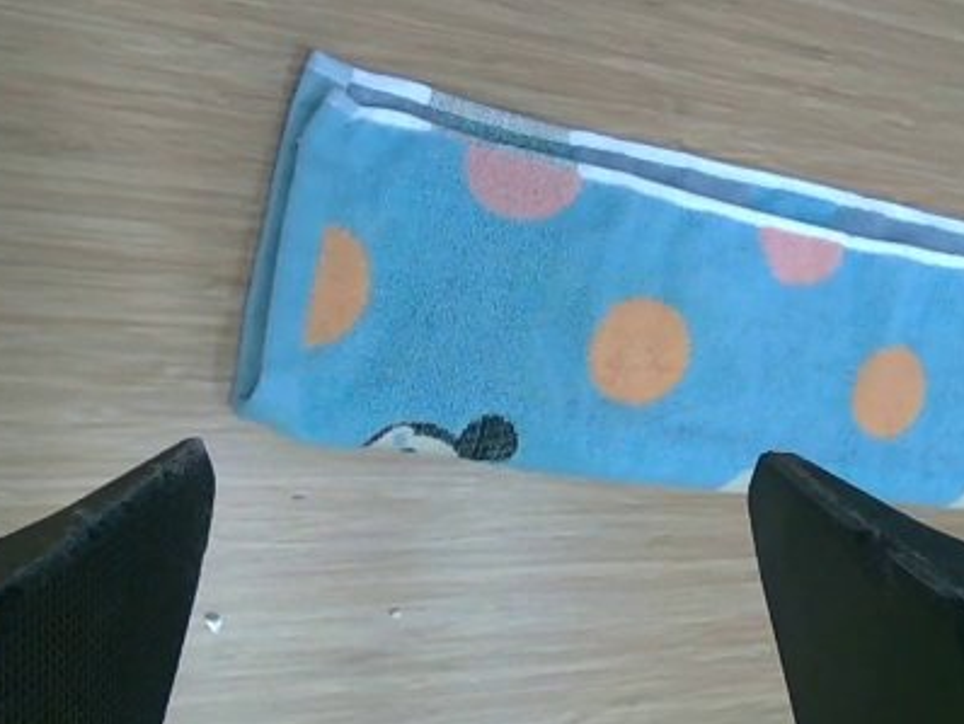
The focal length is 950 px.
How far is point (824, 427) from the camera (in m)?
0.419
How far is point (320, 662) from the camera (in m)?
0.346
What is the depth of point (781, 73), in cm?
40.4
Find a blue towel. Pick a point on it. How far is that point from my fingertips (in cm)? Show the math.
Where the fingertips would meet: pixel (489, 465), depth ≈ 14.9 cm
Blue towel: pixel (490, 284), depth ≈ 35.1 cm
Ahead = object depth - fingertip depth = 35.1 - 14.9 = 20.2 cm
Right of the fingertips ≈ -0.4 cm
Down from the fingertips ≈ -4.2 cm
Total distance = sqrt(ahead^2 + right^2 + down^2) = sqrt(20.2^2 + (-0.4)^2 + (-4.2)^2) = 20.6 cm
